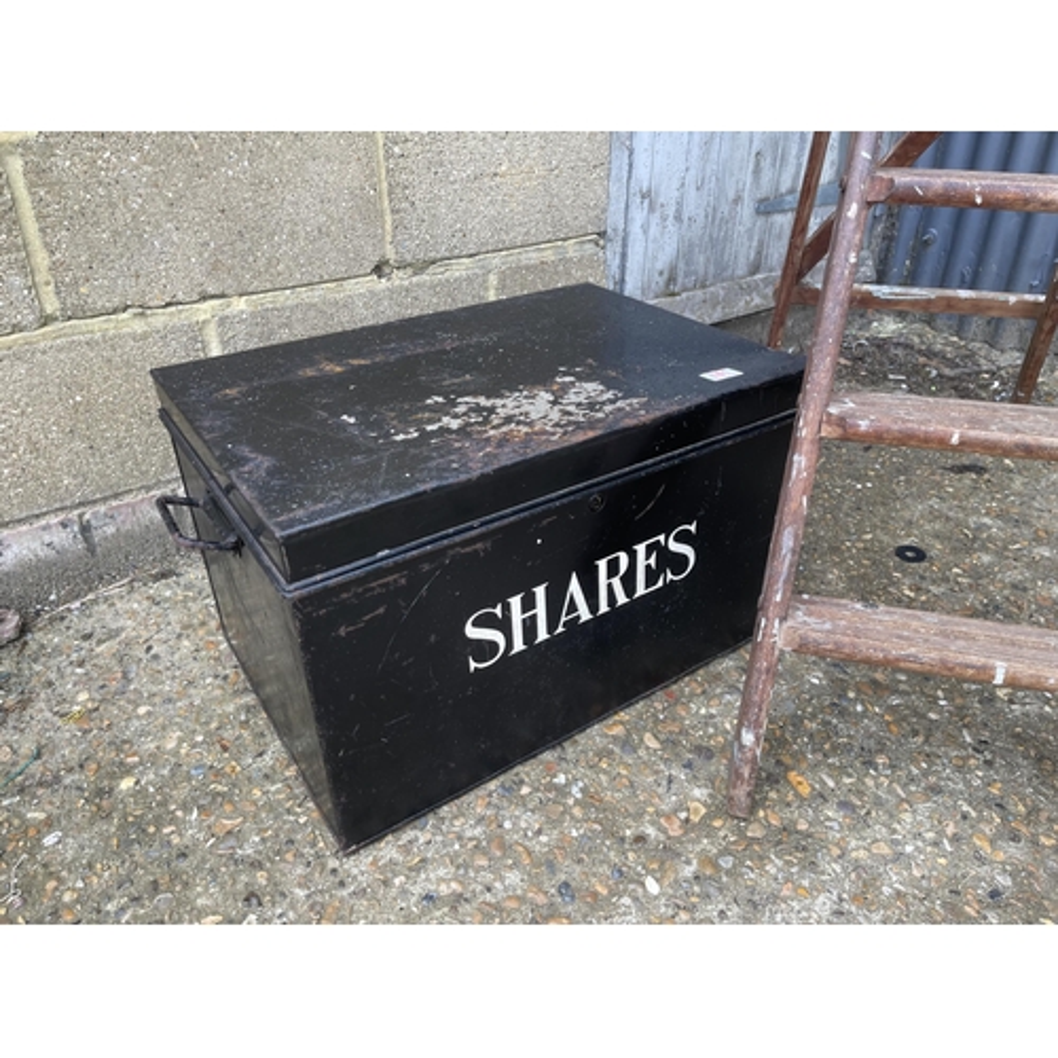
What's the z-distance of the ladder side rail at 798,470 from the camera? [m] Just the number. 1.18
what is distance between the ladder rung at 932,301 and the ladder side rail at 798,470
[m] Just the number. 0.99
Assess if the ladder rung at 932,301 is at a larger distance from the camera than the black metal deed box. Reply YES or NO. YES
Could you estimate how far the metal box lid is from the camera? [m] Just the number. 1.26
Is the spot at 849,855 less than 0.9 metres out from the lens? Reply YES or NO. NO
